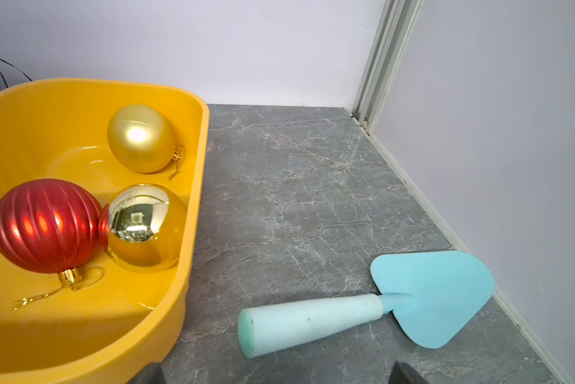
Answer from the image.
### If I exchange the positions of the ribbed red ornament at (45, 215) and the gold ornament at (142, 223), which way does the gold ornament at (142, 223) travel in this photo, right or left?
left

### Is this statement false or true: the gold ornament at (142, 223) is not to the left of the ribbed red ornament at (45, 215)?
true

